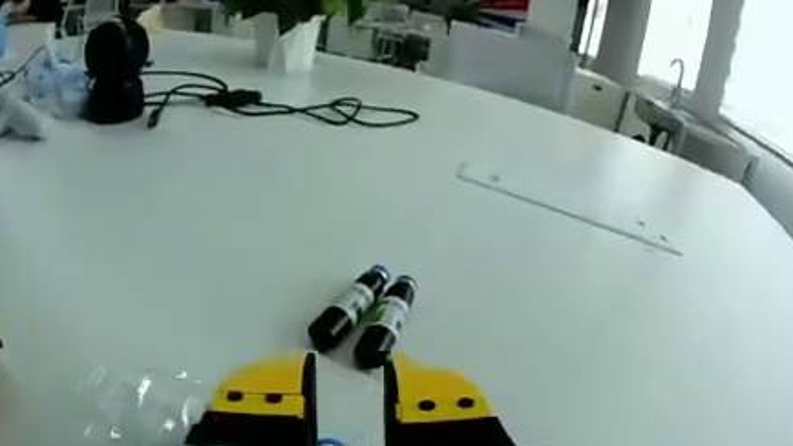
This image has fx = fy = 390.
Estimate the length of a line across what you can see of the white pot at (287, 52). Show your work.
Physical span ≈ 14.0 cm
Edge pixels: (255, 42), (316, 45)
Apparent span = √((316 - 255)² + (45 - 42)²) = 61 px
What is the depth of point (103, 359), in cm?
15.3
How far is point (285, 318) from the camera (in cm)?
21.3
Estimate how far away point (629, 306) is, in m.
0.252
